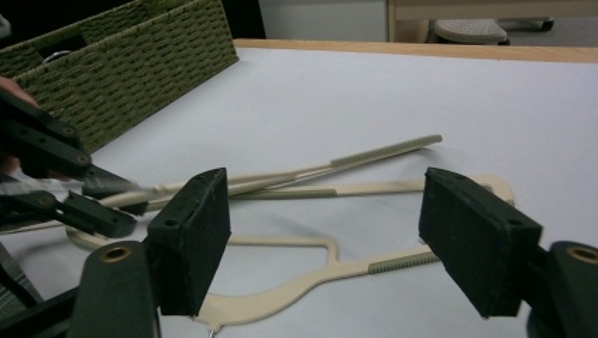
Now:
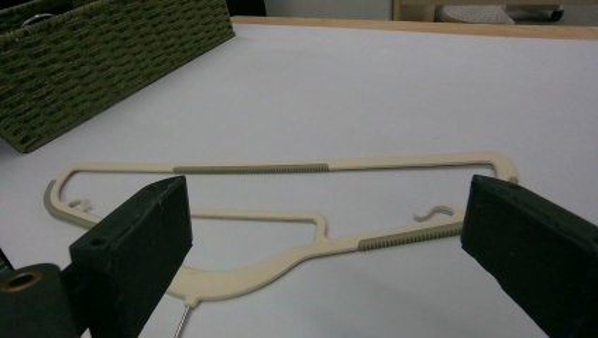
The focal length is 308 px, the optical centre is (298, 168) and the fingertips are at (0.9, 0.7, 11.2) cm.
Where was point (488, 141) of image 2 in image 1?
[486, 164]
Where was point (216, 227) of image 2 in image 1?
[235, 253]
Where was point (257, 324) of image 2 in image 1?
out of view
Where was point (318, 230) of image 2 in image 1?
[329, 254]
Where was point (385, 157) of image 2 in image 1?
[389, 181]
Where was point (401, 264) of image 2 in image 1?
[408, 286]
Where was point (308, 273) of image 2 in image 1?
[322, 297]
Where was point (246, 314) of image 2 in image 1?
[266, 337]
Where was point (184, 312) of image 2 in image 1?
[208, 336]
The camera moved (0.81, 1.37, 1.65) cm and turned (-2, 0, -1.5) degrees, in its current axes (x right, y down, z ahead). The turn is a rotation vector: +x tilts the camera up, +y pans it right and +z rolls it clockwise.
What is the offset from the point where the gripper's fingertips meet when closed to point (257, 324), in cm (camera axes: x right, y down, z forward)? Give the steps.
Match in image 1: out of view, so can't triangulate
Depth by eye ≈ 17.2 cm
Right of the camera = (x - centre x) · depth / focal length = (257 - 298) · 17.2 / 308 = -2.3 cm
Down from the camera = (y - centre y) · depth / focal length = (324 - 168) · 17.2 / 308 = 8.7 cm
Offset = (right, down, depth) - fingertips = (-2.3, 8.7, 17.2) - (0.9, 0.7, 11.2) = (-3.2, 8.0, 6.0) cm
If I closed now, would that point be between the fingertips? no
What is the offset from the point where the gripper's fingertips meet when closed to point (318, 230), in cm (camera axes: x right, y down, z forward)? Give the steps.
Match in image 1: (329, 254)
Lens distortion: small, but the shift is too small to rely on once the turn is undone
Depth by eye ≈ 21.0 cm
Right of the camera = (x - centre x) · depth / focal length = (318 - 298) · 21.0 / 308 = 1.4 cm
Down from the camera = (y - centre y) · depth / focal length = (230 - 168) · 21.0 / 308 = 4.2 cm
Offset = (right, down, depth) - fingertips = (1.4, 4.2, 21.0) - (0.9, 0.7, 11.2) = (0.5, 3.5, 9.8) cm
If I closed now, would that point be between the fingertips? no
